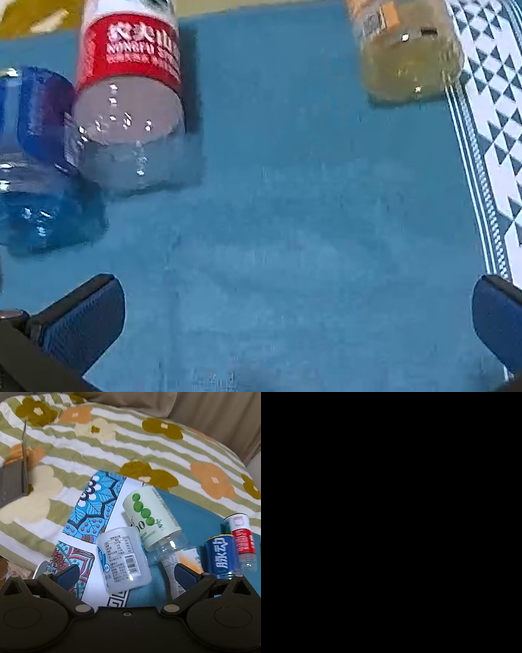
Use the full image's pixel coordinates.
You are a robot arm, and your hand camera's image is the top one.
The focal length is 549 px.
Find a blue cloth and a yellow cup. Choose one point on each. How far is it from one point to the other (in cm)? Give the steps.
Blue cloth: pixel (286, 177), depth ≈ 30.1 cm
Yellow cup: pixel (400, 23), depth ≈ 27.8 cm
Gap in the image plane ≈ 10.1 cm
Depth gap = 30.1 - 27.8 = 2.3 cm
Straight-line distance = √(gap in the image plane² + depth gap²) = √(10.1² + 2.3²) = 10.4 cm
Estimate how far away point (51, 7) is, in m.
0.670
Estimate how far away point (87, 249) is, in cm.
28.7
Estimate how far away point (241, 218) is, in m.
0.291
